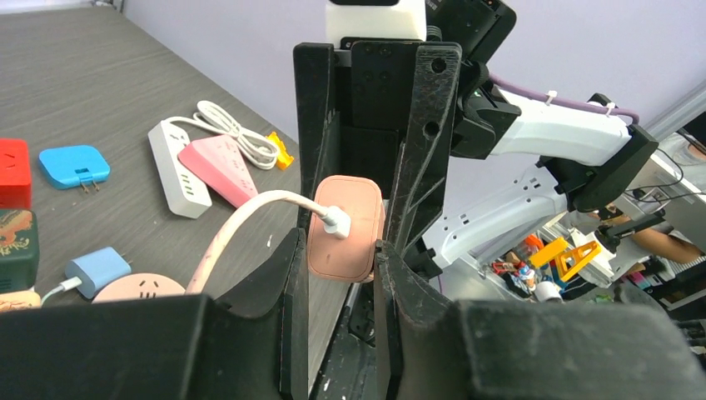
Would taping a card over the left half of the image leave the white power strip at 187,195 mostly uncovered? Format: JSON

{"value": "no"}

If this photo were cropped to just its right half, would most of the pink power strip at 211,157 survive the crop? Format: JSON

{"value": "no"}

